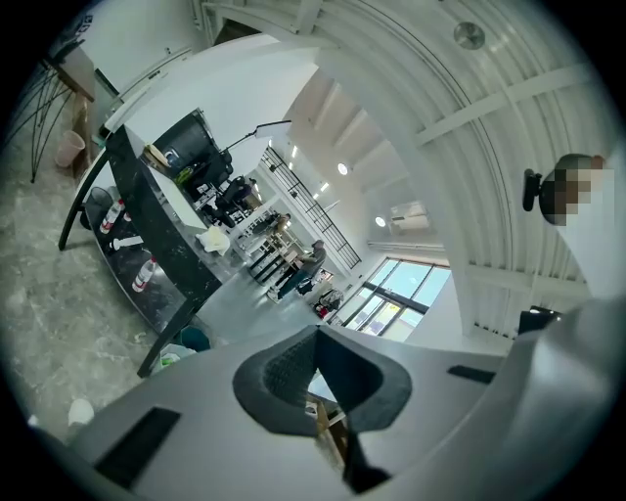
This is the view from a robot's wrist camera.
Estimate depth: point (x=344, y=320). about 548.4 centimetres
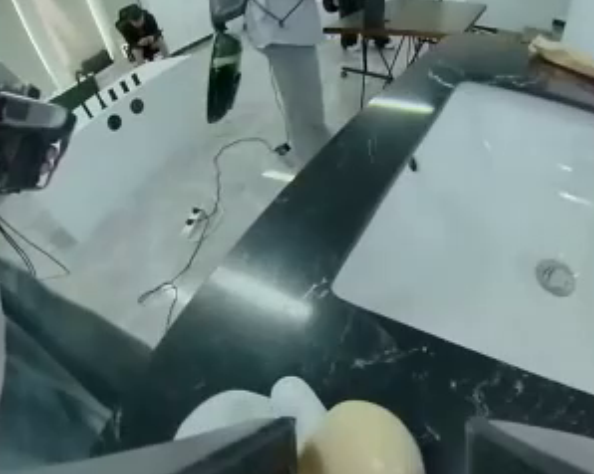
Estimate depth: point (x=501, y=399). about 12.8 centimetres
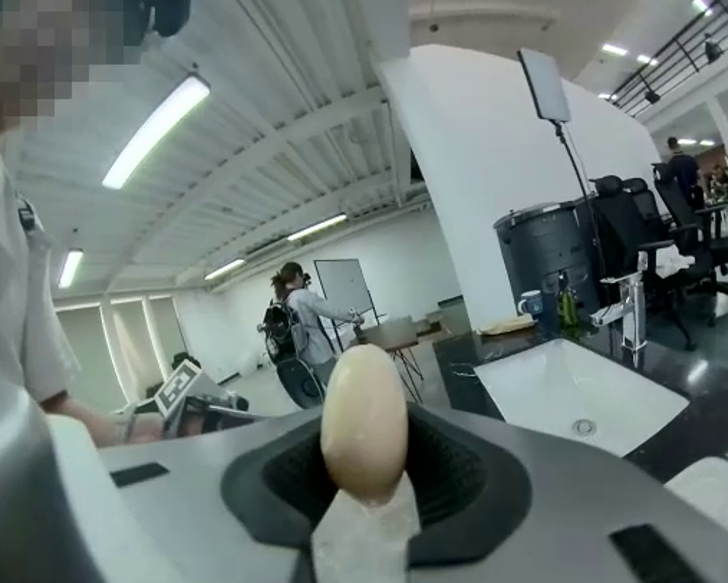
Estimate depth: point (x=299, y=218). about 380.1 centimetres
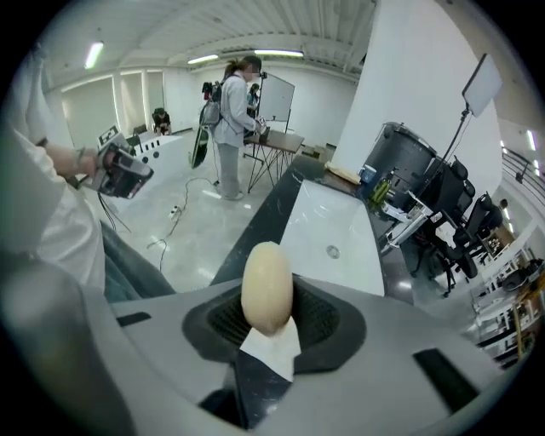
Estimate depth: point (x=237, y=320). about 7.3 centimetres
